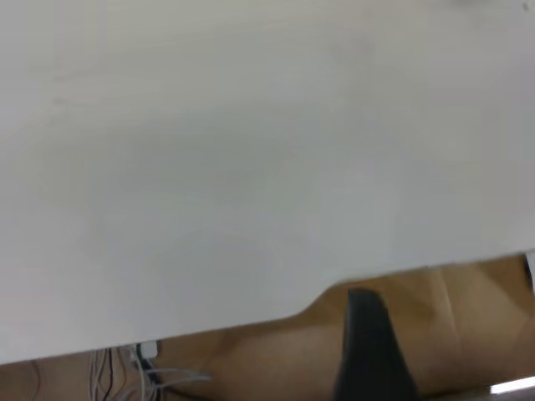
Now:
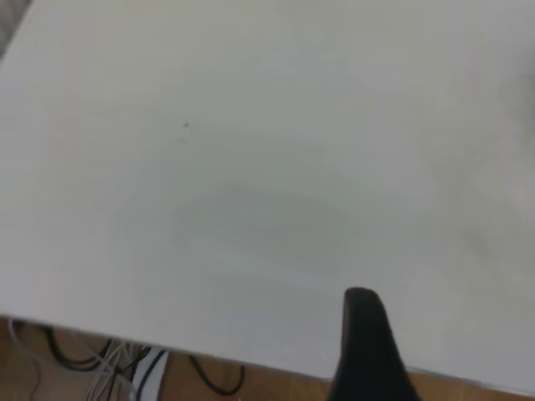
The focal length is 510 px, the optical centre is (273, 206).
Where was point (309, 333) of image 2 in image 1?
[261, 280]
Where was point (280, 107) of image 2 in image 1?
[152, 50]
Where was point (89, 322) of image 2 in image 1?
[37, 351]
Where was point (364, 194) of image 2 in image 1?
[272, 118]
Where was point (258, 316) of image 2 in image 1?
[206, 282]
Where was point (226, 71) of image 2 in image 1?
[79, 27]
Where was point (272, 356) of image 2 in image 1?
[232, 315]
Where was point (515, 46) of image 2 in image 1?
out of view
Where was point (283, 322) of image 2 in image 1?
[232, 279]
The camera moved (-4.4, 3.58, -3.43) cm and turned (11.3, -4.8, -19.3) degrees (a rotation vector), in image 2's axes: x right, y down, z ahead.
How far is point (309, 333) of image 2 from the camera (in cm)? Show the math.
Same point in image 1: (261, 280)
Lens distortion: small
With the camera's turn undone = (261, 280) rotated by (-11.3, 4.8, 19.3) degrees = (261, 384)
Parallax in y = 384 - 333 = 51 px
Pixels from centre = 384 - 206 = 178 px
Depth = (focal length * move down - pixels from centre * move ahead) / parallax = (510 * 3.58 - 178 * (-3.43)) / 51 = (1825.8 - (-610.54)) / 51 = 2436.34 / 51 = 47.8 cm
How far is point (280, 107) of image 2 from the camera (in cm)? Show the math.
Same point in image 1: (152, 50)
Lens distortion: small
With the camera's turn undone = (152, 50) rotated by (-11.3, 4.8, 19.3) degrees = (239, 132)
Parallax in x = 239 - 280 = -41 px
Pixels from centre = 239 - 273 = -34 px
Depth = (focal length * move right - pixels from centre * move ahead) / parallax = (510 * (-4.4) - (-34) * (-3.43)) / (-41) = (-2244 - 116.62) / (-41) = -2360.62 / (-41) = 57.6 cm
